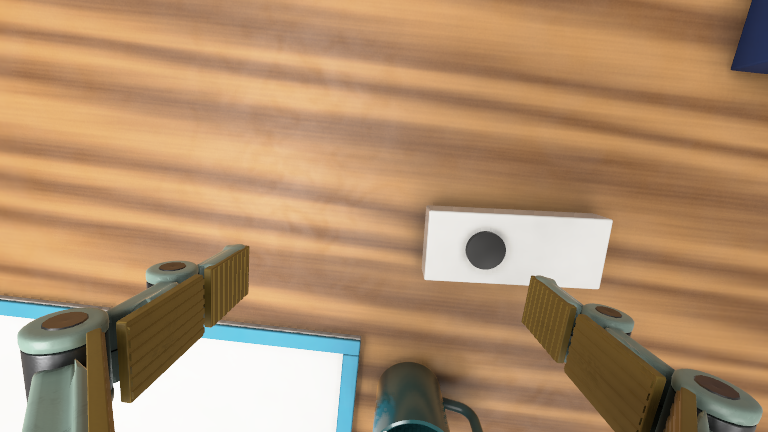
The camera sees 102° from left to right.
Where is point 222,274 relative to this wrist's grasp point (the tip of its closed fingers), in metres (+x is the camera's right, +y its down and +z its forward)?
(-0.087, -0.012, -0.036)

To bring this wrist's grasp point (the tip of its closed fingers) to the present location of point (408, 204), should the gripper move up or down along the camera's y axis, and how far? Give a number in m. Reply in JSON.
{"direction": "up", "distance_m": 0.055}

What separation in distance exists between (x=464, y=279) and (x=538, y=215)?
0.299 ft

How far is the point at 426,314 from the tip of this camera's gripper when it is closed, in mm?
167

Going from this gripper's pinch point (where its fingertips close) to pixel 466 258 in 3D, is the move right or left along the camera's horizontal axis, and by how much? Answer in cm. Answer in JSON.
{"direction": "right", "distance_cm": 7.6}

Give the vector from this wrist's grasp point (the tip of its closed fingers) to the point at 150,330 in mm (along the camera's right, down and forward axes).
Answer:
(-89, -1, -84)

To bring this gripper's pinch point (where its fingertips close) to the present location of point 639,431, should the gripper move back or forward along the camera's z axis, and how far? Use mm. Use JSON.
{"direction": "back", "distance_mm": 88}

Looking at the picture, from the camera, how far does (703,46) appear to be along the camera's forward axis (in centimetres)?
28.5

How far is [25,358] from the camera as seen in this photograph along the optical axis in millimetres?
94

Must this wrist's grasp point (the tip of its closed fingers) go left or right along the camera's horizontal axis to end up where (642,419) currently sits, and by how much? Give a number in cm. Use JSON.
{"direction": "right", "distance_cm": 8.9}

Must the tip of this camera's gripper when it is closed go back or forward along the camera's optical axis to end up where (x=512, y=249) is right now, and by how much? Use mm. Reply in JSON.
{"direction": "forward", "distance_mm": 97}

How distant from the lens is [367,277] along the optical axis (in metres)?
0.340

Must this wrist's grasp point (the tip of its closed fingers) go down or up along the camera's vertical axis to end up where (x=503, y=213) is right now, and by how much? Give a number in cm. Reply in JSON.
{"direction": "up", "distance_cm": 4.6}

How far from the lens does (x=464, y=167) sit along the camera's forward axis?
31.3 centimetres

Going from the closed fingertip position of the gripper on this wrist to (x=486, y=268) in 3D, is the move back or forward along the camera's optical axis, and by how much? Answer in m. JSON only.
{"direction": "forward", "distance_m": 0.096}

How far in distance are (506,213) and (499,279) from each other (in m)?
0.065

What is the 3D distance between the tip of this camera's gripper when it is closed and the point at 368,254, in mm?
136

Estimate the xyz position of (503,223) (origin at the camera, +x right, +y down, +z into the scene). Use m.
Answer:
(0.111, 0.007, 0.293)

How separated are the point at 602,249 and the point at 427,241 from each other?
164mm

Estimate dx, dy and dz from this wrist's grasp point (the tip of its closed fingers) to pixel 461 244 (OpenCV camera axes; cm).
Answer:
(7.1, -1.6, 9.8)
